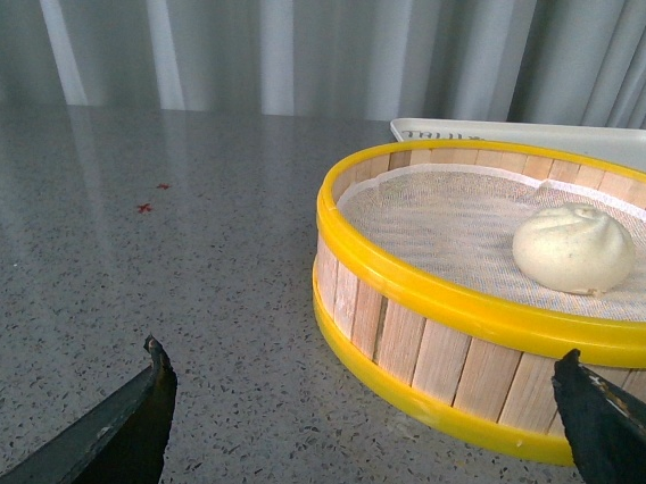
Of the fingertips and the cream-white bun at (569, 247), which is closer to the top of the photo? The cream-white bun at (569, 247) is nearer the top of the photo than the fingertips.
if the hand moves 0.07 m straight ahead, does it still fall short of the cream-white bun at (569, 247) yes
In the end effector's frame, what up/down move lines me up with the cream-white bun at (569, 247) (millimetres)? The gripper should go 30 mm down.
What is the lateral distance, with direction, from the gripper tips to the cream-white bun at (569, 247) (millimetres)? 117 mm to the right, approximately.
